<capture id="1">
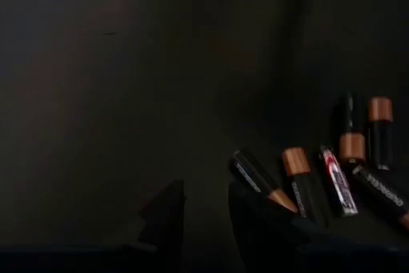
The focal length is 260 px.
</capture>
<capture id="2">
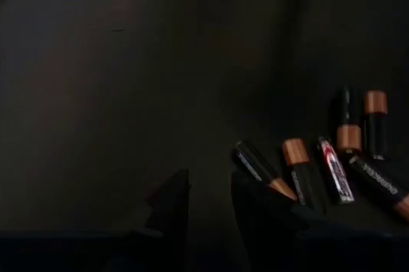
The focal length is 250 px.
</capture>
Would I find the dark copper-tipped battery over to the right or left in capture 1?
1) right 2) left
1) right
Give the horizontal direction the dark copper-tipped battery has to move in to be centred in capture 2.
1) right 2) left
2) left
